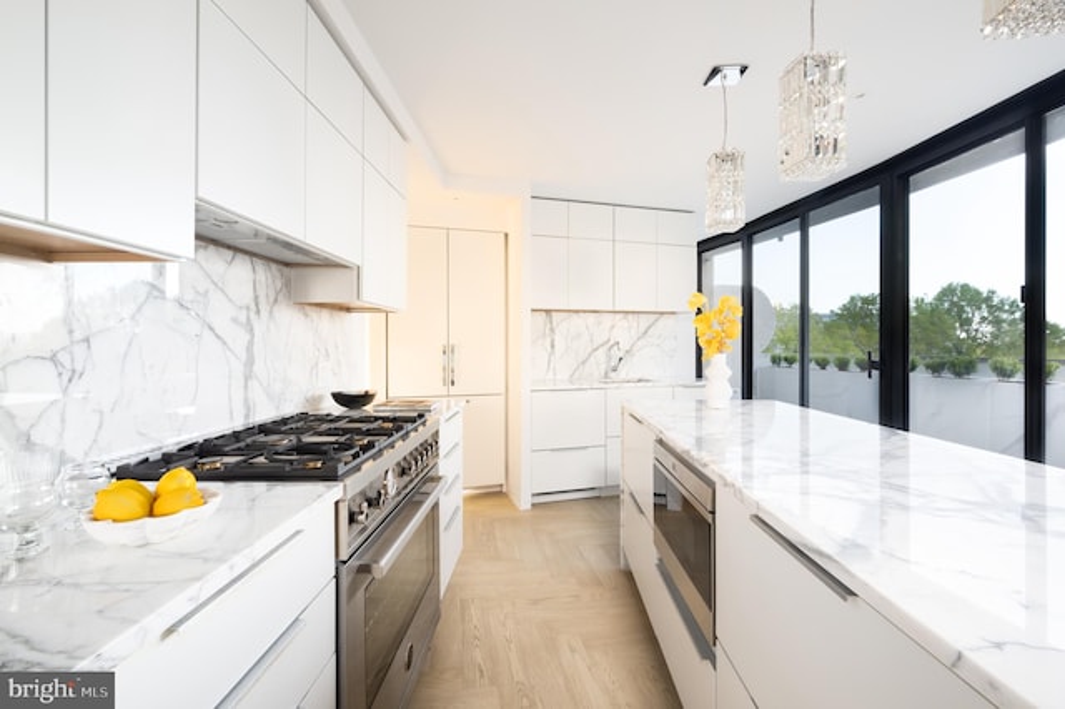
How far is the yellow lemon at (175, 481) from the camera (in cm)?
80.3
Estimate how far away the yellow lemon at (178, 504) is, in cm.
78.2
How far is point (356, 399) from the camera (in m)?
2.146
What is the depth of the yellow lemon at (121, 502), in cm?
75.1
